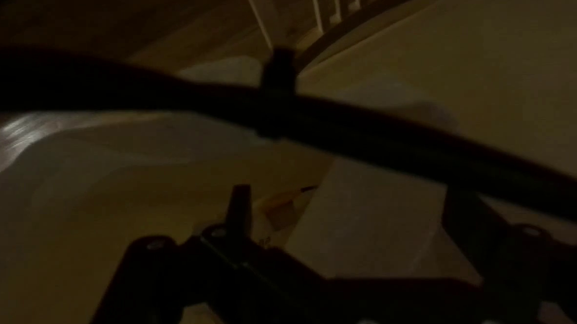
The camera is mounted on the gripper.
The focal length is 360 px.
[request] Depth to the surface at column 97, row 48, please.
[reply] Approx. 175.3 centimetres
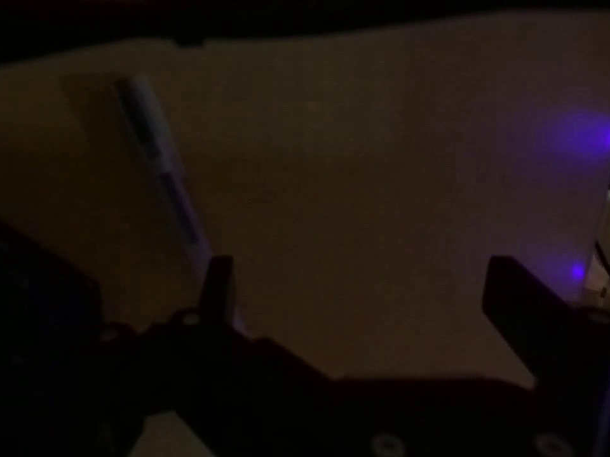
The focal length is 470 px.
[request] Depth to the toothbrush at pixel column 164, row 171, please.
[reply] Approx. 18.4 centimetres
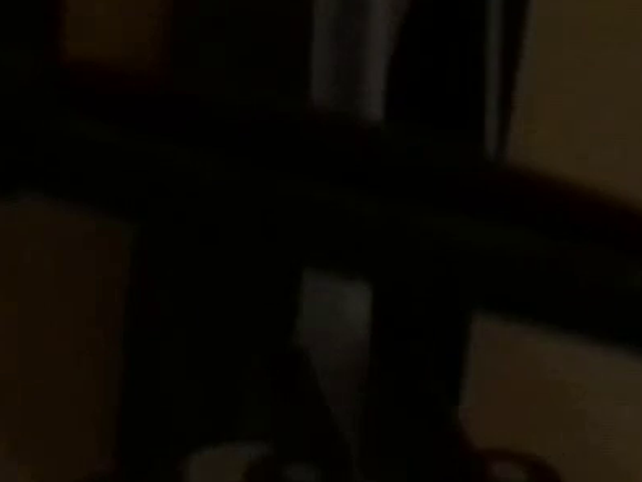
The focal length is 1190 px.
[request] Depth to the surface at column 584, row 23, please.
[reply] Approx. 33.9 centimetres
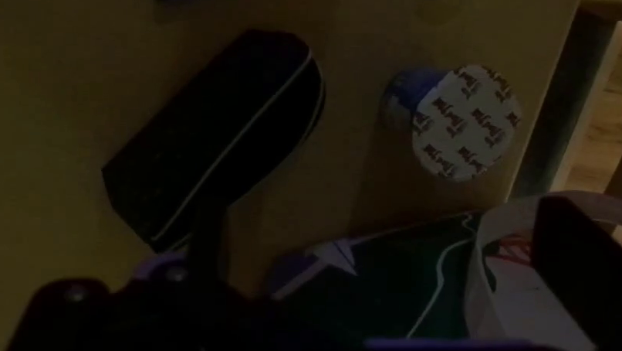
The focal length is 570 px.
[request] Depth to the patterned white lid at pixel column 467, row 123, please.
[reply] Approx. 46.7 centimetres
